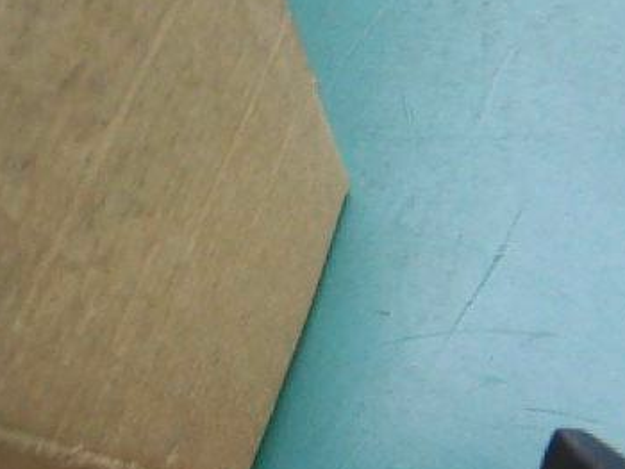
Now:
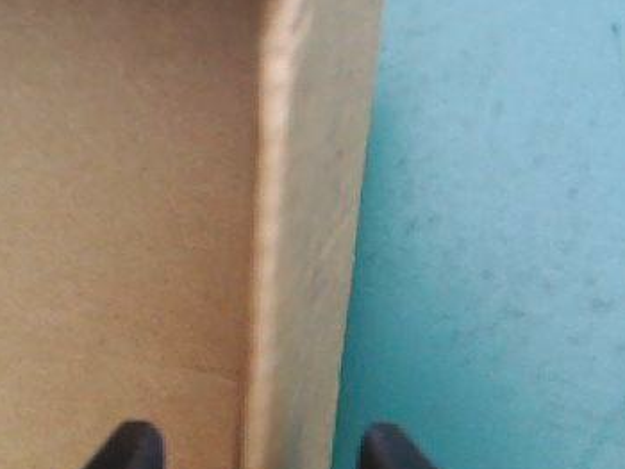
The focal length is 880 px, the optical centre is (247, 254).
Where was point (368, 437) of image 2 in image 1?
on the gripper
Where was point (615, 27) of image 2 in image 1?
out of view
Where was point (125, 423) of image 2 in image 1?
on the gripper
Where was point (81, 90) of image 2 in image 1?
out of view
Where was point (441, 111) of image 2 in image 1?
out of view
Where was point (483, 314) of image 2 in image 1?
out of view
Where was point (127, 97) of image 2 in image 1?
out of view
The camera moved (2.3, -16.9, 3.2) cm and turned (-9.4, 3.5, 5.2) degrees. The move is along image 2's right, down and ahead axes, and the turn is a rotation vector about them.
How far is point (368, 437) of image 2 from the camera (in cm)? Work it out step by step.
Match in image 1: it moves with the camera, so can't triangulate
Depth by eye ≈ 11.8 cm
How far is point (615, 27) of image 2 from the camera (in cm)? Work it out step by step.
Match in image 1: out of view, so can't triangulate
Depth by eye ≈ 22.8 cm
